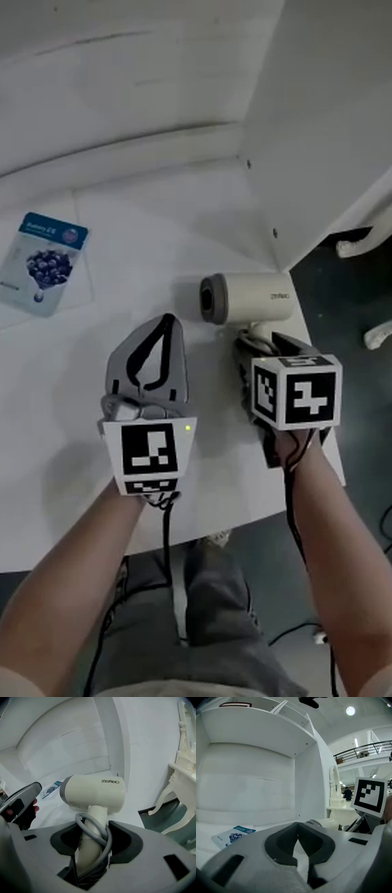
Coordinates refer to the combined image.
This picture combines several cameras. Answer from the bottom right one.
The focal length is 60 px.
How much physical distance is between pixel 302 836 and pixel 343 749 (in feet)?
19.589

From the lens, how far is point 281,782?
0.394m

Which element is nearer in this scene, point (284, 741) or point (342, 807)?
point (284, 741)

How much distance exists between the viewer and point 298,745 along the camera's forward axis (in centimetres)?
31.0

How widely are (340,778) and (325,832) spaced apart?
212.49 inches

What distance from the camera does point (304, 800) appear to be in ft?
1.204

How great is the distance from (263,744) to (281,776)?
249 mm

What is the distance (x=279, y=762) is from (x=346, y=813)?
38.49 inches

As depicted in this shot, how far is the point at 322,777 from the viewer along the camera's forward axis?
10.26 inches

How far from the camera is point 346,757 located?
229.1 cm

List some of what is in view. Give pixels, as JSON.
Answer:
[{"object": "blue-printed sachet", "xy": [234, 835]}]

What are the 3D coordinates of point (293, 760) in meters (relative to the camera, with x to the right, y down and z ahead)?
(-0.004, -0.302, 0.465)

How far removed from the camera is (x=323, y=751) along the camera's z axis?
0.865 m

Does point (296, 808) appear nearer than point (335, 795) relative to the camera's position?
Yes

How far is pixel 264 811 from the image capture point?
12.55 inches

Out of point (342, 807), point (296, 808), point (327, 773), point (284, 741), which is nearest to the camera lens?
point (284, 741)

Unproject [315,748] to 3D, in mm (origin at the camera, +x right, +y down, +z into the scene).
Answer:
(128, -288, 280)

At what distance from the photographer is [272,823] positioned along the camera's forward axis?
13.20 inches
